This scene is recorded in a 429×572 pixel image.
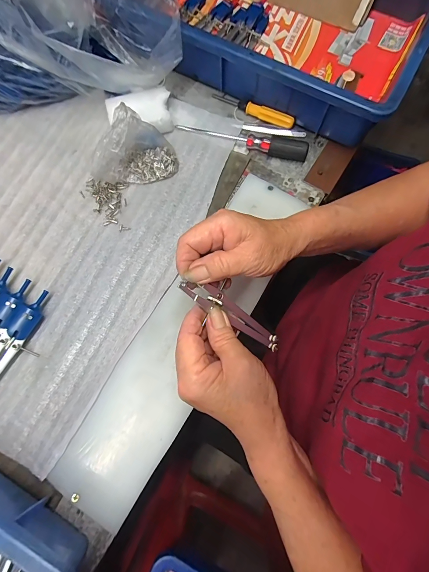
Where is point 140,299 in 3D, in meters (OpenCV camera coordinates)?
(-0.085, 0.015, 0.335)

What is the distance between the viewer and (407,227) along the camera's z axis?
27.9cm

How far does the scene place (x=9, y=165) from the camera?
0.384 metres

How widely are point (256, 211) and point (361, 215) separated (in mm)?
128

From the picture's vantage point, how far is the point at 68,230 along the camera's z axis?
1.181 feet

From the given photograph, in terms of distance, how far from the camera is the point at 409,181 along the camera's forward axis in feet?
0.927

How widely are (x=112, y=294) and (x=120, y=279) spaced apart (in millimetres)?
20

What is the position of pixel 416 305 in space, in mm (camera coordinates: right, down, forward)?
(136, 13, 197)

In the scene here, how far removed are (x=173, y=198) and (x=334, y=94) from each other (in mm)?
217

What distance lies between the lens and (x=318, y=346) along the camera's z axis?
0.295 meters

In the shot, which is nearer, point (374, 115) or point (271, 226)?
point (271, 226)

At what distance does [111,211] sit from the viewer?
1.204 ft

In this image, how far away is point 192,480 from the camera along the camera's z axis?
756 mm

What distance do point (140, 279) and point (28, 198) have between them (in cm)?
18.3

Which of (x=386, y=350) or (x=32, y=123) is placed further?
(x=32, y=123)

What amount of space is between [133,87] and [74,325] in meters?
0.323

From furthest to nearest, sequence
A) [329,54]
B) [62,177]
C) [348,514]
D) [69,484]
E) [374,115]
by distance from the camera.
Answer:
[329,54]
[62,177]
[374,115]
[69,484]
[348,514]

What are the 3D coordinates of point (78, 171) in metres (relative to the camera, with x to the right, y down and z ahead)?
(-0.177, -0.150, 0.383)

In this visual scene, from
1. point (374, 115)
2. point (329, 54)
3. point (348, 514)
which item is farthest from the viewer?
point (329, 54)

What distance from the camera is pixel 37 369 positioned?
0.313 m

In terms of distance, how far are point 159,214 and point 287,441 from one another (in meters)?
0.281

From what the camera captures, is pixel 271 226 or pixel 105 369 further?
pixel 105 369

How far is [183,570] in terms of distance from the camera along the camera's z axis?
34.2cm
